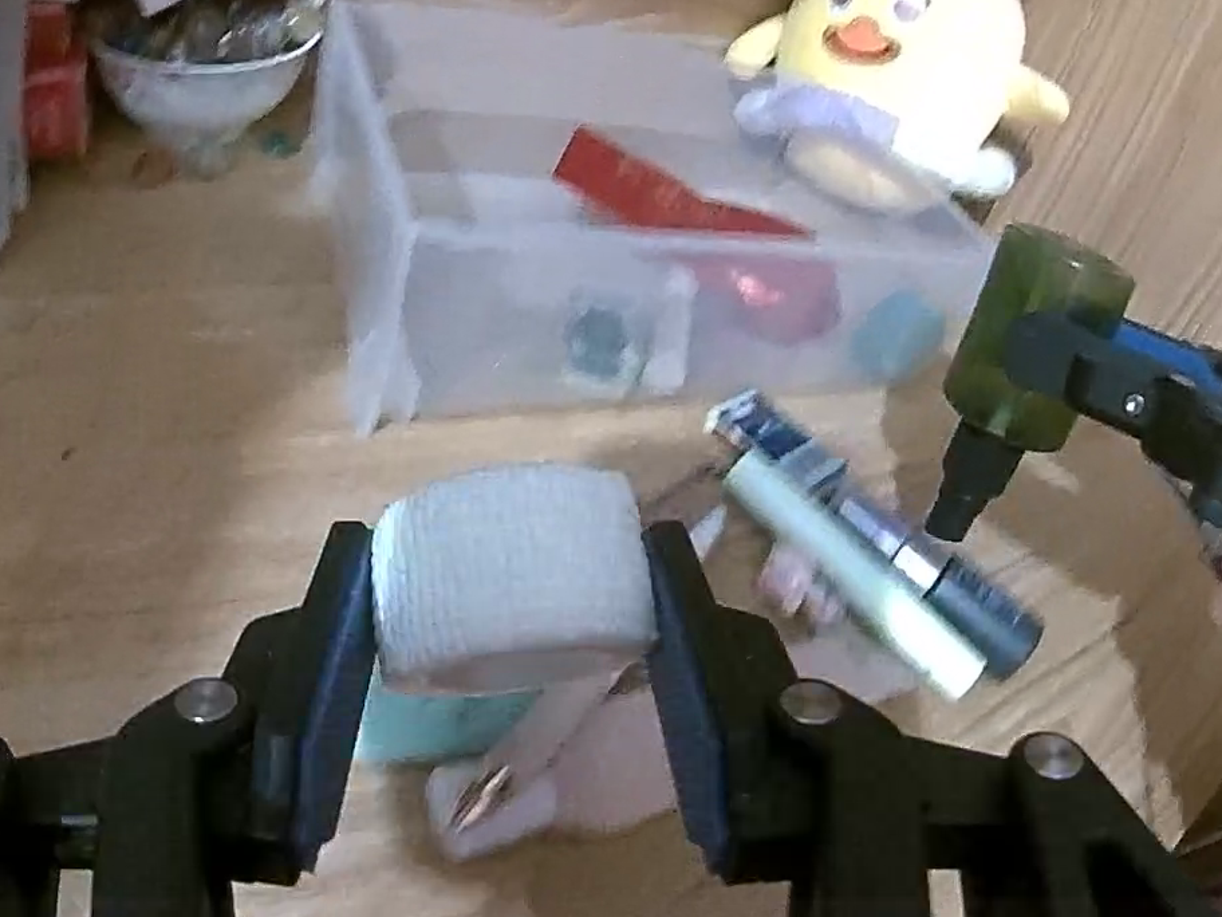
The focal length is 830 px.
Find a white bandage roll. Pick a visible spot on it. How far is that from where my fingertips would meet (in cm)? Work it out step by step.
Where the fingertips would meet: pixel (509, 555), depth ≈ 13.1 cm
White bandage roll: pixel (508, 575), depth ≈ 10.0 cm
Forward = object depth - fingertip depth = 10.0 - 13.1 = -3.1 cm
Right of the fingertips ≈ 0.0 cm
Down from the fingertips ≈ -0.5 cm
Total distance = sqrt(forward^2 + right^2 + down^2) = sqrt((-3.1)^2 + 0.0^2 + (-0.5)^2) = 3.1 cm
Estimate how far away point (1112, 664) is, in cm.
24.1
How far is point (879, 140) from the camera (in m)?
0.366
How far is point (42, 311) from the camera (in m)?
0.253
